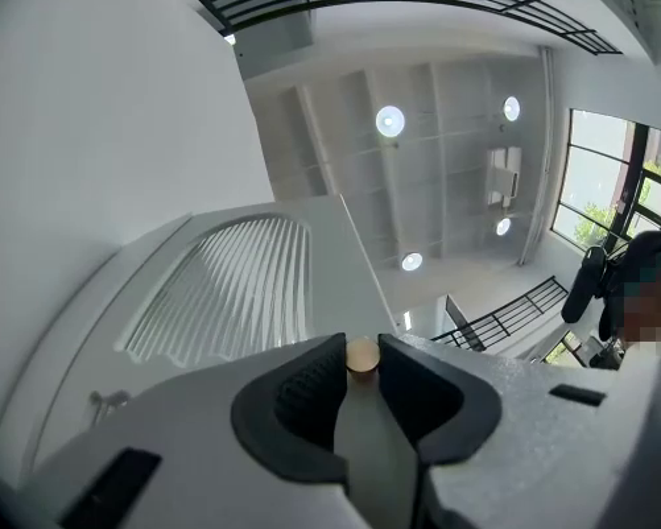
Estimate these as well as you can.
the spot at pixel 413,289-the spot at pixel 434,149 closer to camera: spot at pixel 434,149
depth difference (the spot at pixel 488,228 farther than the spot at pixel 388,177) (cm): 69
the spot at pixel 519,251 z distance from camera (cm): 439
